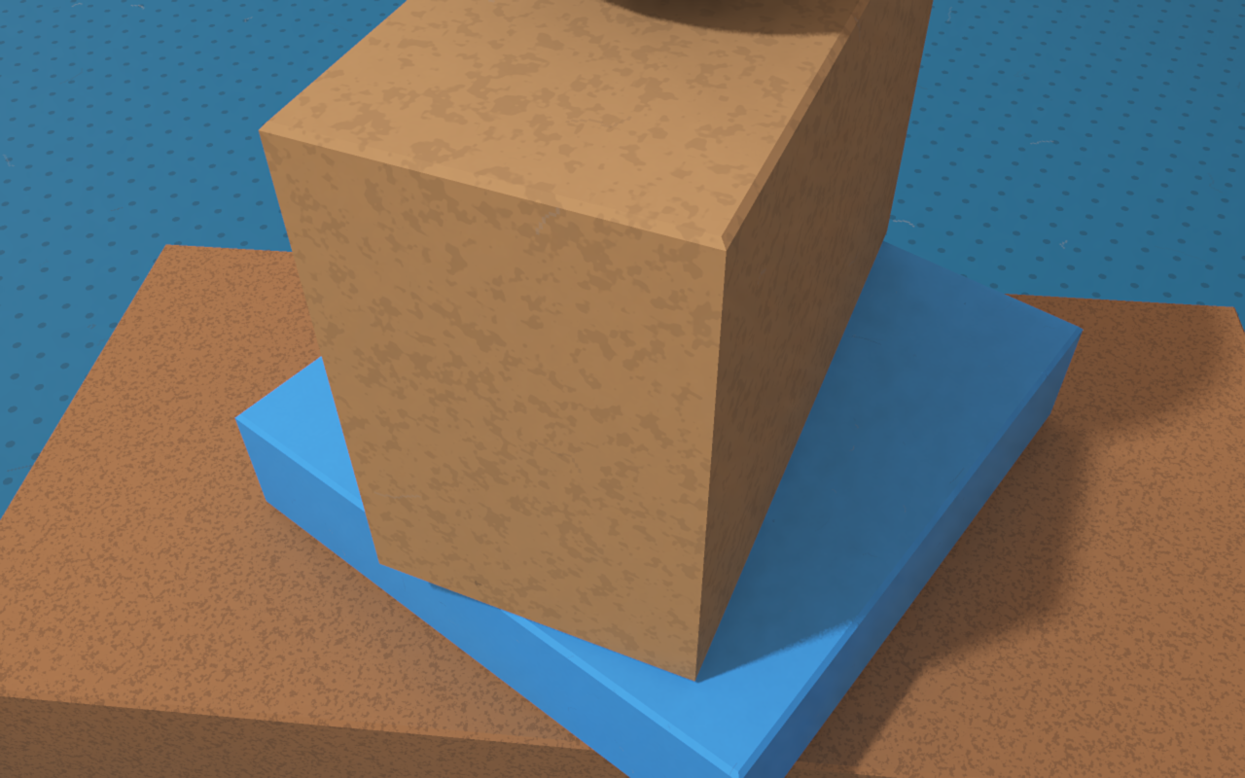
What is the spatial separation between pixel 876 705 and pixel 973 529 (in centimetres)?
4.1

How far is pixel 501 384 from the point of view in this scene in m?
0.13

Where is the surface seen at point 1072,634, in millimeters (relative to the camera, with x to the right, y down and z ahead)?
(74, 40, 186)

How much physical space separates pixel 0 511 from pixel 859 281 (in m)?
0.23

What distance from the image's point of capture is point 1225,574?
0.19 meters

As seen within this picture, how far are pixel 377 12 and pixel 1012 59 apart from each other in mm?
257

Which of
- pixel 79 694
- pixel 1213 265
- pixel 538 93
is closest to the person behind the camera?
pixel 538 93

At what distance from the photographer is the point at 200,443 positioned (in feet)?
0.71

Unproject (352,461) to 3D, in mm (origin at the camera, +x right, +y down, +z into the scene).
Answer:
(-36, 10, 150)

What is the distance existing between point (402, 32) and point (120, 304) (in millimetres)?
257

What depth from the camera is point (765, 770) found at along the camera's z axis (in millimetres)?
155

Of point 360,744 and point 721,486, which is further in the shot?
point 360,744

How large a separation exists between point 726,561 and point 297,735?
0.08 m

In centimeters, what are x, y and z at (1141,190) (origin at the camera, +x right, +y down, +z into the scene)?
(17.5, -6.7, 38.3)

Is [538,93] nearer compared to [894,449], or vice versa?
[538,93]

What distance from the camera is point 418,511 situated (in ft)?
0.50

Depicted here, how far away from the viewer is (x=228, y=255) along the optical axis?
25.6cm

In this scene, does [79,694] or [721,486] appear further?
[79,694]

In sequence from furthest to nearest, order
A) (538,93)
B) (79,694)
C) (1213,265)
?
1. (1213,265)
2. (79,694)
3. (538,93)

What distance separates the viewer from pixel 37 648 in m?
0.19

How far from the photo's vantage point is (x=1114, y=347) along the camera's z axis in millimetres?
233

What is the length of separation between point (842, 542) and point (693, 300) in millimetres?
77

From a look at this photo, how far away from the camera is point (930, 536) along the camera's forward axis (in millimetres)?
175
